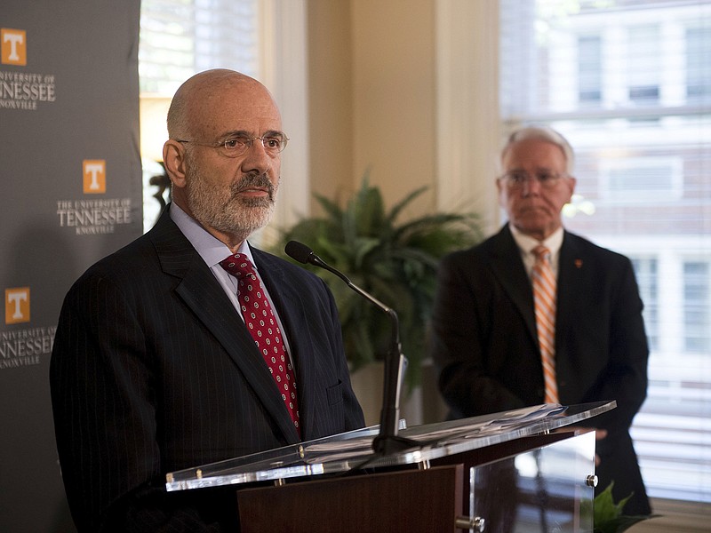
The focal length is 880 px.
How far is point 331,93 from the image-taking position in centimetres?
450

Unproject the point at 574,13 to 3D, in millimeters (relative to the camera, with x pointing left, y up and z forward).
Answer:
(-1043, 1204, 4188)

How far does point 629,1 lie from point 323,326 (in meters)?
2.85

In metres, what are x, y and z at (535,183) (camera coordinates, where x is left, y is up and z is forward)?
(-0.61, 0.28, 2.99)

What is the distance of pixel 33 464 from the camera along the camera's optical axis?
7.16ft

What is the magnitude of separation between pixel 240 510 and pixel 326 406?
59 cm

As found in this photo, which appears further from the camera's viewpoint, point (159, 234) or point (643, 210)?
point (643, 210)

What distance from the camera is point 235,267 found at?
6.00 feet

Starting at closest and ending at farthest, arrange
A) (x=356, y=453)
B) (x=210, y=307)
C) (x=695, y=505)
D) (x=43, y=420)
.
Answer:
1. (x=356, y=453)
2. (x=210, y=307)
3. (x=43, y=420)
4. (x=695, y=505)

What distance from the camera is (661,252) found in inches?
161

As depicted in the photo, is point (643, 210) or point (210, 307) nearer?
point (210, 307)

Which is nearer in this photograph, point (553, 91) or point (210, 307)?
point (210, 307)

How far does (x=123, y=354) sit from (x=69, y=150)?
89cm

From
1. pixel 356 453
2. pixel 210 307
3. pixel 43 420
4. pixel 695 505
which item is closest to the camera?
pixel 356 453

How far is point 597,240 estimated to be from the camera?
4.20 m

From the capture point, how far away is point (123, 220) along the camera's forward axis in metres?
2.49

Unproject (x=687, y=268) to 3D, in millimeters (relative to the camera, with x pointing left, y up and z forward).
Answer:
(-1522, -10, 4031)

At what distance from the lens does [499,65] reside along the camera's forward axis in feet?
14.2

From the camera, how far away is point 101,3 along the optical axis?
7.79 ft

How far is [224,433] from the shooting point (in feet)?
5.38

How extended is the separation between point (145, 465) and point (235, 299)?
43 centimetres

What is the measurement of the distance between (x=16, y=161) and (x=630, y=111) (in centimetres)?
294

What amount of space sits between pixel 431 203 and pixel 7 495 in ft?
9.21
